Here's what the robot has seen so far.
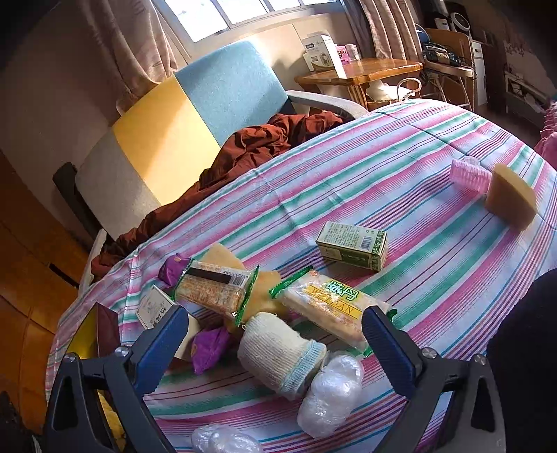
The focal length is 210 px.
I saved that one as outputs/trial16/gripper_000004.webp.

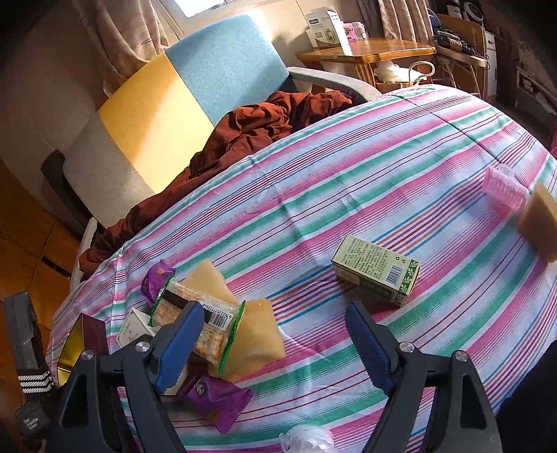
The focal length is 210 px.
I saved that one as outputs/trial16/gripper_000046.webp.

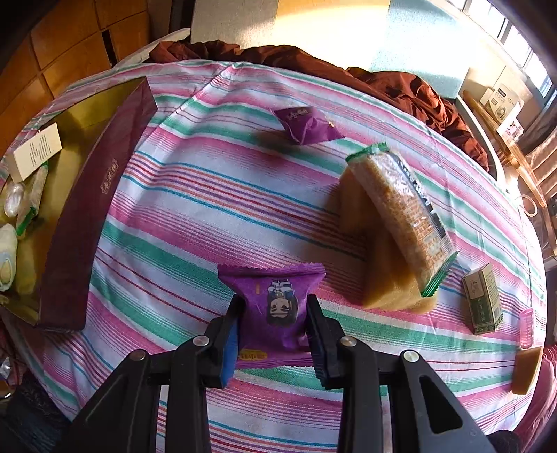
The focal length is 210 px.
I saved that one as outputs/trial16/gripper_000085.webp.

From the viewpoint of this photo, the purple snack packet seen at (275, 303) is 95mm away.
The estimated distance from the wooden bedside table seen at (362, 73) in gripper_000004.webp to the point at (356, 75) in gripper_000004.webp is 43mm.
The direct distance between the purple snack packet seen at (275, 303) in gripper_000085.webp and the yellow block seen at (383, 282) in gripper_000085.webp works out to 74mm.
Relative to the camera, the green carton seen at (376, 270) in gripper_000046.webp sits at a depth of 150mm.
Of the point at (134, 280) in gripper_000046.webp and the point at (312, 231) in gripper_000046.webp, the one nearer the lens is the point at (312, 231) in gripper_000046.webp.
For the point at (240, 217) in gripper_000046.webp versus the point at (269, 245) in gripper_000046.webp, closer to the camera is the point at (269, 245) in gripper_000046.webp.
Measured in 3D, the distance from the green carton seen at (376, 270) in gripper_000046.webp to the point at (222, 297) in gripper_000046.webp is 136mm.
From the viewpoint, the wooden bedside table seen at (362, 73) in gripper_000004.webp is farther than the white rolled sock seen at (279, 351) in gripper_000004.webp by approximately 453mm.
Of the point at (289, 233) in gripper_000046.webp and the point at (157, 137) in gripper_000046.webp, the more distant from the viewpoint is the point at (157, 137) in gripper_000046.webp.
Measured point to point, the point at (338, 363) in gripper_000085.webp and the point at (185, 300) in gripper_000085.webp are 105mm apart.
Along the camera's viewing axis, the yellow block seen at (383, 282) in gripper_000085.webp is 122mm out.
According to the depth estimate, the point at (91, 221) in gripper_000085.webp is 128mm from the camera.
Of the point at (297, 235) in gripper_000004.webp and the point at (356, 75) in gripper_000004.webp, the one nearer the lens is the point at (297, 235) in gripper_000004.webp.
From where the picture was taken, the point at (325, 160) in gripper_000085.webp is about 191mm away.
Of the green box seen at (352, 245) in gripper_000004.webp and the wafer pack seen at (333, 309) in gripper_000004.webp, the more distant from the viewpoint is the green box.
